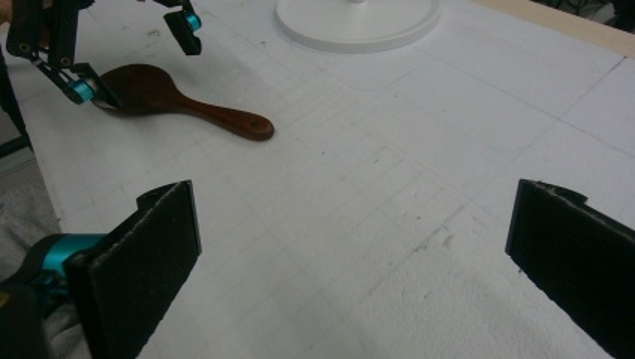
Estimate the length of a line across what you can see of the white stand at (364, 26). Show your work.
True span ≈ 17.4 cm
Endpoints: (282, 26), (432, 26)
Apparent span = 432 - 282 = 150 px
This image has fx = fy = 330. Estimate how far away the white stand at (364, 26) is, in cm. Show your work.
Distance = focal length * true span / apparent span = 330 * 17.4 / 150 = 38.3 cm
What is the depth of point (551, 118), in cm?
27.7
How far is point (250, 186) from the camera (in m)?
0.26
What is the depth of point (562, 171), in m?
0.24
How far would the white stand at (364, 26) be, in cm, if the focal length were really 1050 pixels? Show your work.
Distance = focal length * true span / apparent span = 1050 * 17.4 / 150 = 121.8 cm
